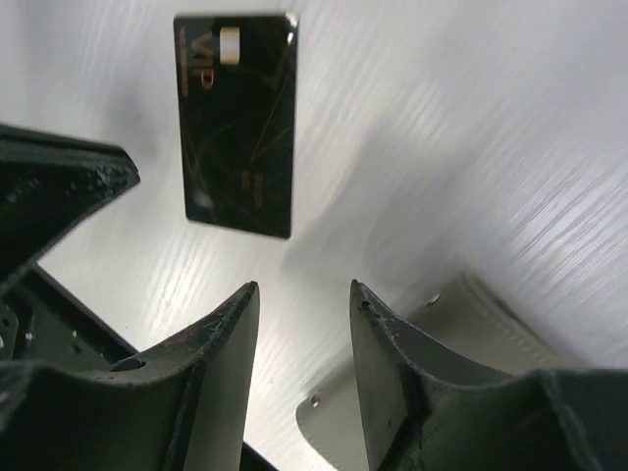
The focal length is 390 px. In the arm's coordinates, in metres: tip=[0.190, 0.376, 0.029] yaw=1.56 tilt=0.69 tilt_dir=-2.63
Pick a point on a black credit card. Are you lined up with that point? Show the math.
Black credit card: at (236, 61)
Where the gripper would land if lowered straight down: (319, 276)
Error right in the picture ≈ -0.033 m
Error up in the picture ≈ 0.085 m
Picture right, in the arm's axes = (cos(yaw), sin(yaw)) = (cos(1.56), sin(1.56)) = (0.011, 1.000)
Picture up, in the arm's axes = (-sin(yaw), cos(yaw)) = (-1.000, 0.011)
Move = error right × picture right + error up × picture up = -0.033 × (0.011, 1.000) + 0.085 × (-1.000, 0.011) = (-0.085, -0.032) m
New position = tip + move = (0.190, 0.376) + (-0.085, -0.032) = (0.105, 0.344) m
Distance to move = √((-0.085)² + (-0.032)²) = 0.091 m
Lined up (within 0.02 m)? 0.091 ≥ 0.02, so no
